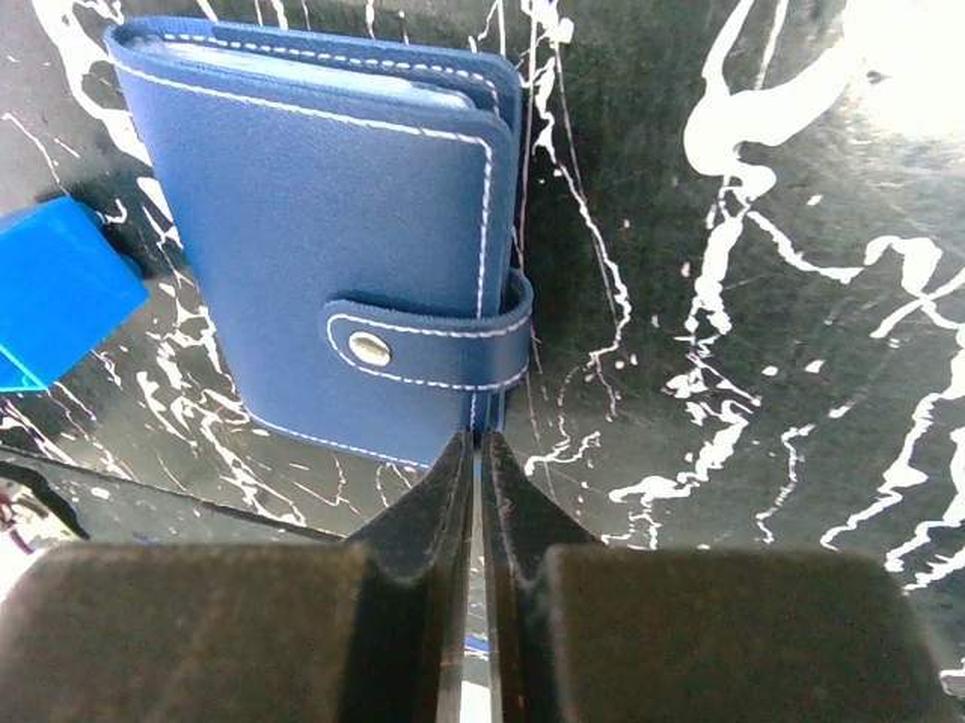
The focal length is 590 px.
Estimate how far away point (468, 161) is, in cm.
9.4
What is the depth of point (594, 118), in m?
0.100
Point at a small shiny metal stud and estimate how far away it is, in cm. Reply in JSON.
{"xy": [367, 345], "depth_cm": 12.5}
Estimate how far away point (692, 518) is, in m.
0.169
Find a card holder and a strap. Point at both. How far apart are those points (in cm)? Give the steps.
Card holder: at (343, 210), depth ~ 10.7 cm
Strap: at (444, 353), depth ~ 12.0 cm
Difference in the image plane ~ 3.1 cm
Depth difference = 12.0 - 10.7 = 1.3 cm
Total distance = sqrt(difference in the image plane**2 + depth difference**2) = sqrt(3.1**2 + 1.3**2) = 3.4 cm
